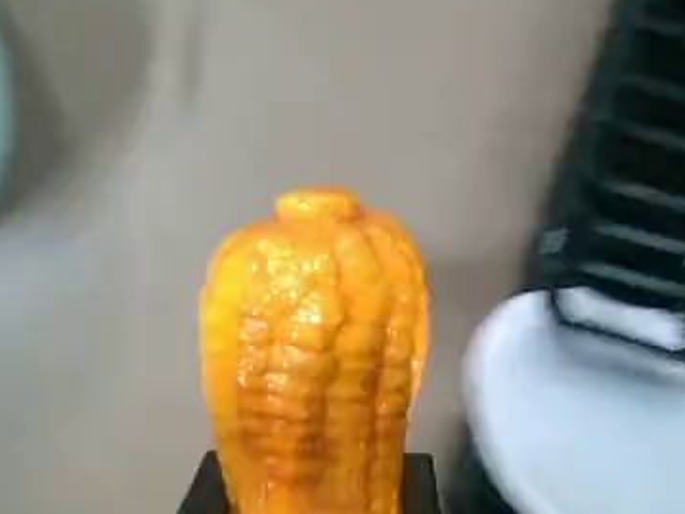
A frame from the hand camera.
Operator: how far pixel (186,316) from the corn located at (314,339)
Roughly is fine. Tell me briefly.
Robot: The distance is about 38 cm.
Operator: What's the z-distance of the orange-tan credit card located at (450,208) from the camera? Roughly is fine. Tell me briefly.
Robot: This photo doesn't show any orange-tan credit card.
